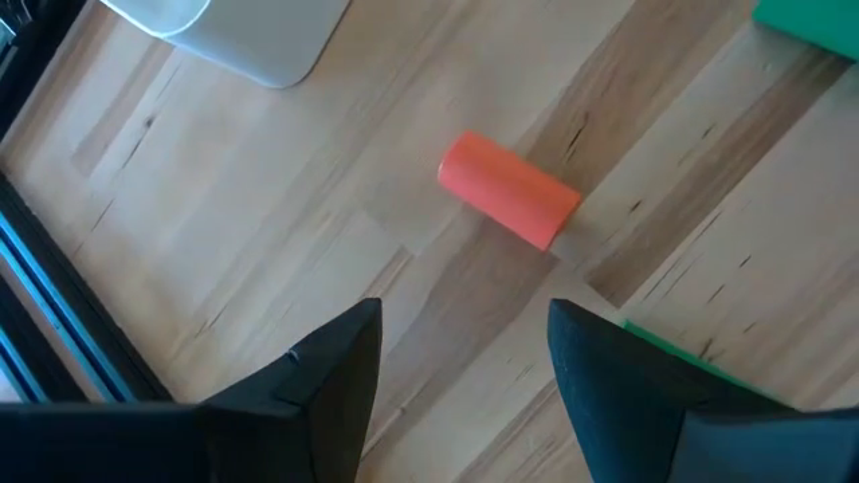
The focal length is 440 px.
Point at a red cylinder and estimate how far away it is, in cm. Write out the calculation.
Position in the image: (508, 188)
Opposite edges: (445, 152), (566, 225)
Span in pixels = √((566 - 445)² + (225 - 152)²) = 141 px
Real span ≈ 6.2 cm
Depth = focal length × real span / span in pixels = 440 × 6.2 / 141 = 19.3 cm
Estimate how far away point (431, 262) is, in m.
0.227
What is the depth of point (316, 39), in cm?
24.2
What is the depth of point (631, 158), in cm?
20.1
